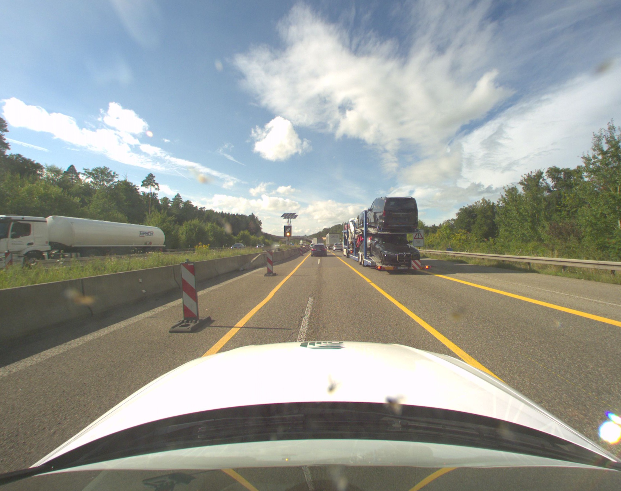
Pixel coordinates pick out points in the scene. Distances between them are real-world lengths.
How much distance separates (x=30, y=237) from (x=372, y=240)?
64.2 ft

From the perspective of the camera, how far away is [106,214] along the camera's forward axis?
108ft

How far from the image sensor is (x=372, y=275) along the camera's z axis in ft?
40.3

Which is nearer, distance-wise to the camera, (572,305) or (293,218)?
(572,305)

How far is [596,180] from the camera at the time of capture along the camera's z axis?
2078 centimetres

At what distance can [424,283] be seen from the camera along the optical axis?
31.5ft

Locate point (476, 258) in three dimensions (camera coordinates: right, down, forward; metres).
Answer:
(11.79, 0.91, 18.31)

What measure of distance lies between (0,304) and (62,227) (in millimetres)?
16432

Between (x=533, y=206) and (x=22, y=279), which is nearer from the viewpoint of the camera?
(x=22, y=279)

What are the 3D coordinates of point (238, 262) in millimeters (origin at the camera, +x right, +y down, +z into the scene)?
(-4426, 1039, 16473)

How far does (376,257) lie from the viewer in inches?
607

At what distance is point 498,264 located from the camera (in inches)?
600

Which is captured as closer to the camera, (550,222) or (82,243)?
(82,243)

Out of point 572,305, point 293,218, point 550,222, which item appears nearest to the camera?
point 572,305

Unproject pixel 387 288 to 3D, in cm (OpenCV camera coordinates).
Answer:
(256, 140, 866)

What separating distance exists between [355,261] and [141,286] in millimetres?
15582

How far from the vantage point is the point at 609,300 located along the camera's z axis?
636 cm

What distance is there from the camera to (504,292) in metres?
7.60

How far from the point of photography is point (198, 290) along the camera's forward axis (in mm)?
5057

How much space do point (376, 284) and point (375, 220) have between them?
271 inches

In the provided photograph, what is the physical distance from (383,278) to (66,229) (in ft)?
64.8

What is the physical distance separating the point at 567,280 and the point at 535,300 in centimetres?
493

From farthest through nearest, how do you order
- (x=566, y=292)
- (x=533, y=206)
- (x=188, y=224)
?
(x=188, y=224)
(x=533, y=206)
(x=566, y=292)
